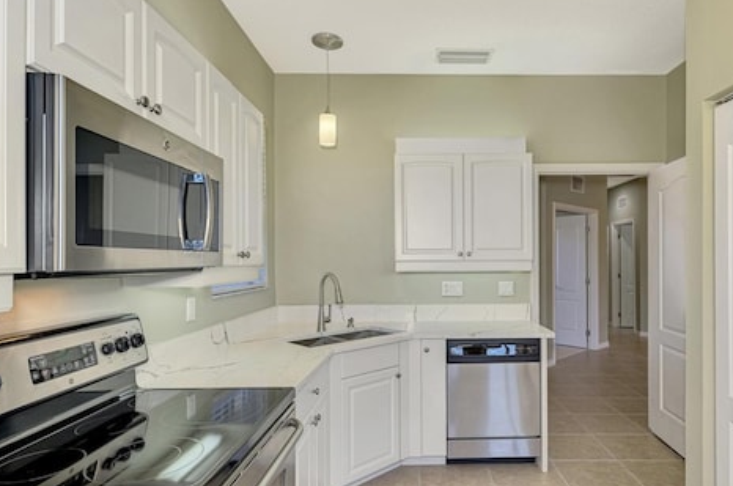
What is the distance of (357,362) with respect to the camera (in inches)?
109

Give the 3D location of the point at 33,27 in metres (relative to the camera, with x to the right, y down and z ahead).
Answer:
(-0.71, -0.46, 1.11)

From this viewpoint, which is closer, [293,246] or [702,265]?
[702,265]

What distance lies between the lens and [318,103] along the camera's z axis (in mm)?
3801

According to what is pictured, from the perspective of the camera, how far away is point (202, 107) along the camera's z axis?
6.55ft

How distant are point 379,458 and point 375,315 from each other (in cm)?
110

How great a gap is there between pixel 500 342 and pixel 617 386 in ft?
8.59

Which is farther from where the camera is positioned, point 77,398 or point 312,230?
point 312,230

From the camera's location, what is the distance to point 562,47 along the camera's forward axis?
3.19 meters

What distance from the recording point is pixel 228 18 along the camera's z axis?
2862mm

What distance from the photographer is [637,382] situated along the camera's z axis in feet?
16.2

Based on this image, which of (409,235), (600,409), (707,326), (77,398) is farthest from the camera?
(600,409)

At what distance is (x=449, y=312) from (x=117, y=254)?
9.08 feet

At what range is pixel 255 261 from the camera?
2.49 m

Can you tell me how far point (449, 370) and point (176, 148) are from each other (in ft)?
7.10

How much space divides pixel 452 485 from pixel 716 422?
4.91ft

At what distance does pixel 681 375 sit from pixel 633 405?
1.38 meters

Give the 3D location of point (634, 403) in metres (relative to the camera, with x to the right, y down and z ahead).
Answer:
(2.46, 1.47, 4.26)

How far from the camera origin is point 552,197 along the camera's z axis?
640cm

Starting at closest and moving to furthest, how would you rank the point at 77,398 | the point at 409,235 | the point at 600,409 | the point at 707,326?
the point at 77,398 < the point at 707,326 < the point at 409,235 < the point at 600,409

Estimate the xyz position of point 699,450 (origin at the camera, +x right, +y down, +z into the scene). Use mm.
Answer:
(1452, 906, 2006)

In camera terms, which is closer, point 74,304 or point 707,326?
point 74,304

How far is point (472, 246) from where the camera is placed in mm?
3403
